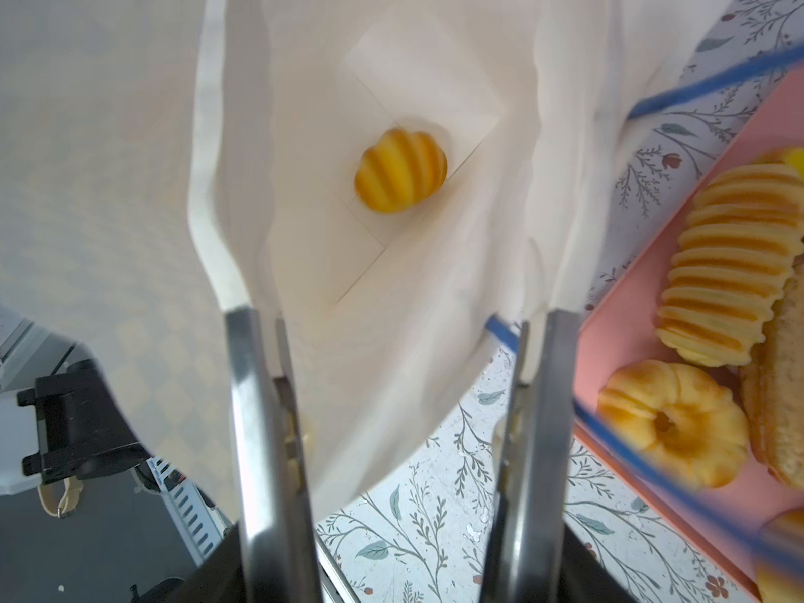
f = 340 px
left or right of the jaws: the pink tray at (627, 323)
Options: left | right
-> right
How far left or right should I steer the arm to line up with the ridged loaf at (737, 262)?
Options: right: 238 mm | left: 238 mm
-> right: 238 mm
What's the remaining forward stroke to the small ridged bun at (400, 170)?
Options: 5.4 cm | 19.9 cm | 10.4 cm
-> 19.9 cm
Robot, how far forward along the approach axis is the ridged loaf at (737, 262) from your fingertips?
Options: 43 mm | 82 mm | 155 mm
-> 155 mm
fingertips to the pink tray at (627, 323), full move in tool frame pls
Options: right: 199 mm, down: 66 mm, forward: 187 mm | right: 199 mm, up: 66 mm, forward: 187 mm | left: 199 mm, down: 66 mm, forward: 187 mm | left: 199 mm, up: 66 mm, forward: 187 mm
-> right: 199 mm, down: 66 mm, forward: 187 mm
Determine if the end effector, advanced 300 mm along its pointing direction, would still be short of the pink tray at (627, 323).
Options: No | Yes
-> No
